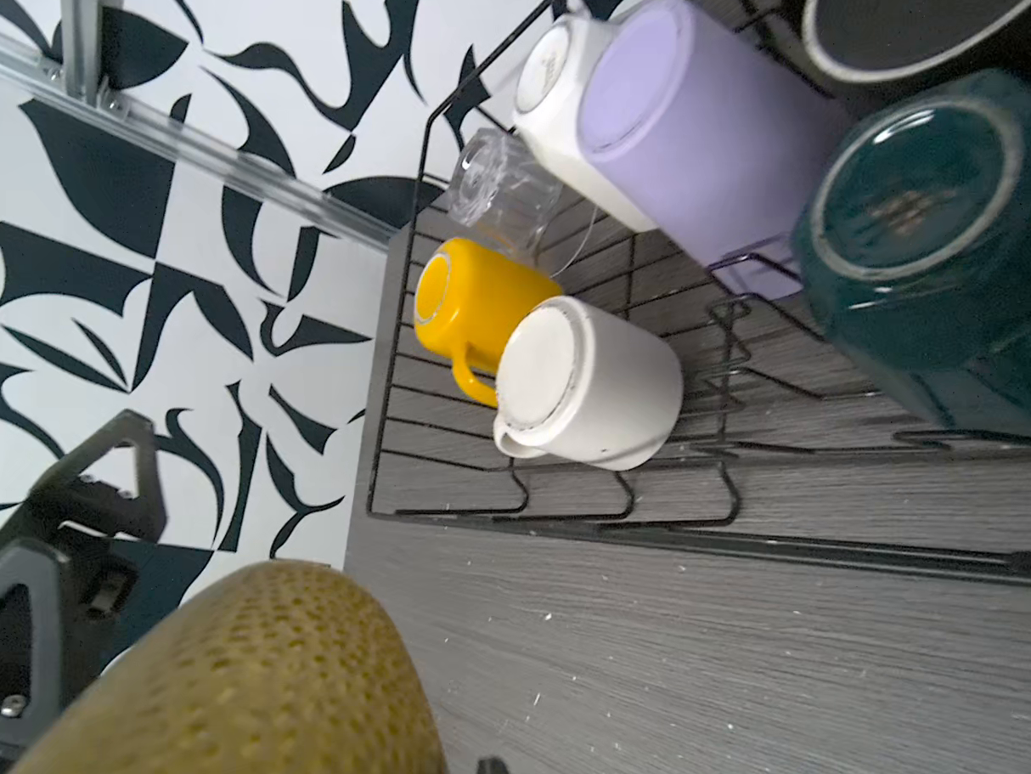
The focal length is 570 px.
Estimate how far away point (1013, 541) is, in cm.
22.7
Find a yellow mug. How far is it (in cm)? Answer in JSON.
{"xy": [480, 290], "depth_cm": 38.2}
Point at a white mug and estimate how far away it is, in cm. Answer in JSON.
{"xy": [588, 381], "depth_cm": 29.5}
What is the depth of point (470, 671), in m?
0.496
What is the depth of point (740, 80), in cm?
22.0
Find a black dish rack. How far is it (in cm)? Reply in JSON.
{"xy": [797, 470], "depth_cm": 30.0}
